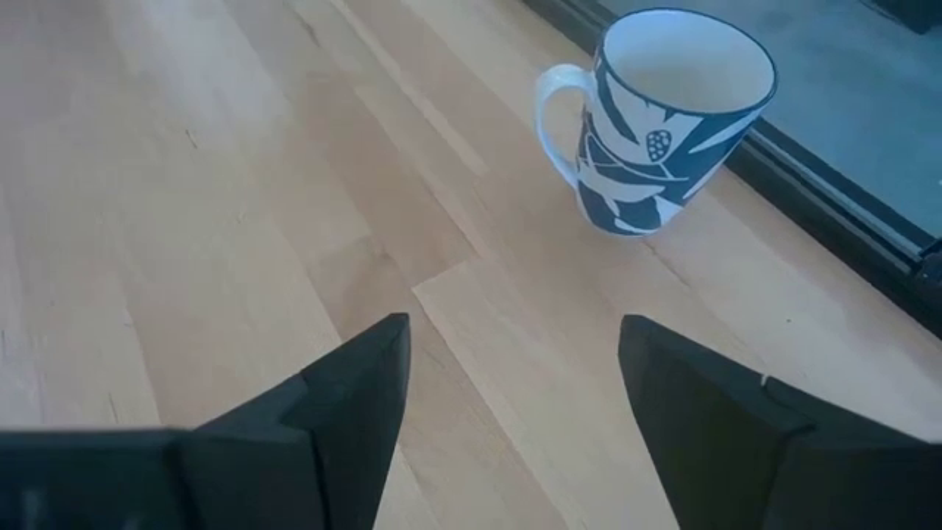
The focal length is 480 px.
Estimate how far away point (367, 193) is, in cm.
31.9
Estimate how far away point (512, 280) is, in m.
0.286
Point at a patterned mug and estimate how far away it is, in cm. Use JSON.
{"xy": [664, 125], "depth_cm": 22.0}
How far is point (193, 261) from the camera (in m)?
0.284
